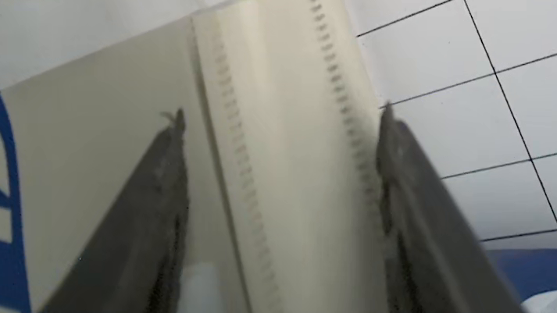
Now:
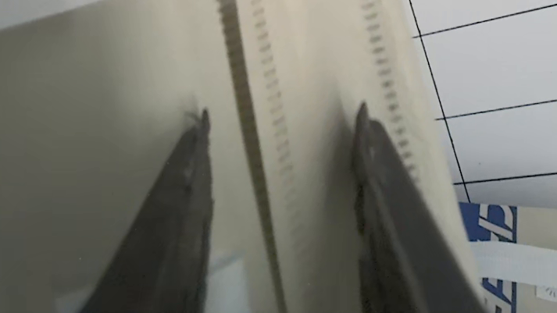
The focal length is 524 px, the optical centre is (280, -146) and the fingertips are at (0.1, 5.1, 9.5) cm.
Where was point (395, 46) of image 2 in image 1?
[349, 72]
